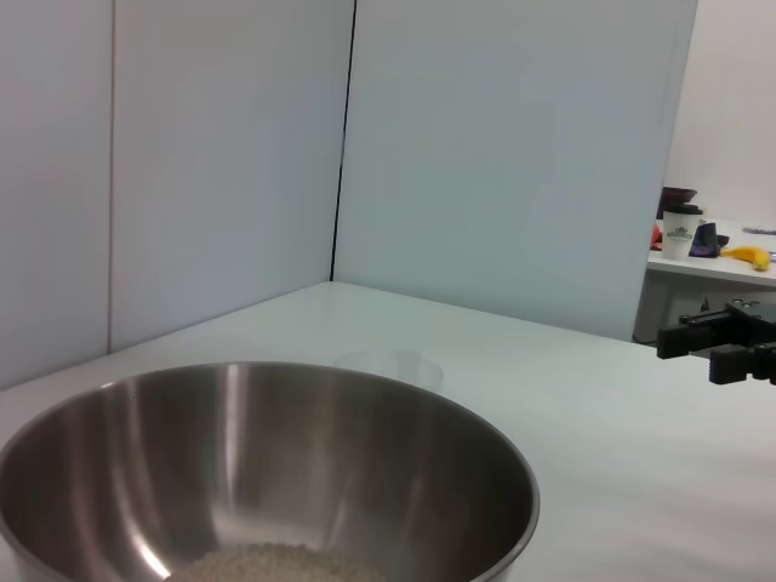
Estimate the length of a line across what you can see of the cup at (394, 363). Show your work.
Physical size ≈ 9.7 cm
Opposite edges: (350, 352), (443, 376)
Size in the image = √((443 - 350)² + (376 - 352)²) = 96 px
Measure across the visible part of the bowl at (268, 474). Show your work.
Physical size ≈ 9.9 cm
Opposite edges: (269, 363), (269, 542)
Size in the image = 542 - 363 = 179 px
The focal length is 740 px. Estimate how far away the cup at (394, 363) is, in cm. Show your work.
Depth = focal length · physical size / size in the image = 740 · 9.7 / 96 = 74.8 cm
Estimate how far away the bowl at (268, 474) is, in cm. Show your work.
Depth = focal length · physical size / size in the image = 740 · 9.9 / 179 = 40.9 cm
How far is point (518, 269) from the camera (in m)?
0.938
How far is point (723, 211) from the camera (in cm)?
257.2
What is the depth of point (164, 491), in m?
0.388
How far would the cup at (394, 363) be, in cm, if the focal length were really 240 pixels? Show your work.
Depth = focal length · physical size / size in the image = 240 · 9.7 / 96 = 24.2 cm
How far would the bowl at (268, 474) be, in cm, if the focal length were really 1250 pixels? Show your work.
Depth = focal length · physical size / size in the image = 1250 · 9.9 / 179 = 69.1 cm
